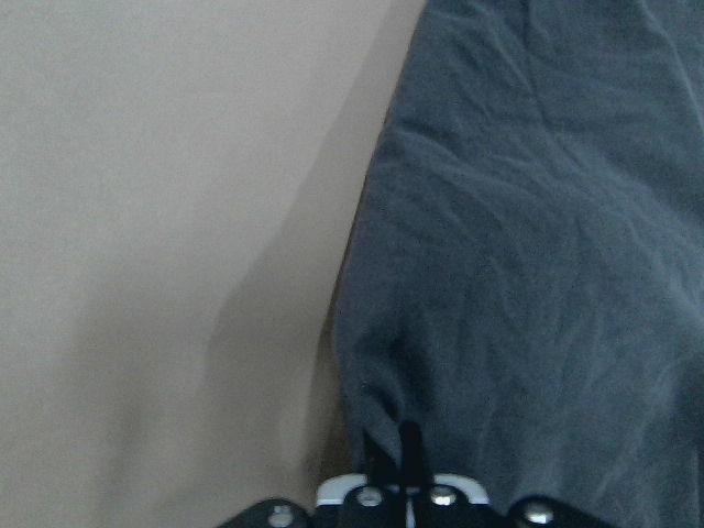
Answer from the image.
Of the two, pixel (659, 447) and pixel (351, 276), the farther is pixel (659, 447).
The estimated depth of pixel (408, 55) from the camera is 194 millimetres.
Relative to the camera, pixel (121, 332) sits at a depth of 145 millimetres.
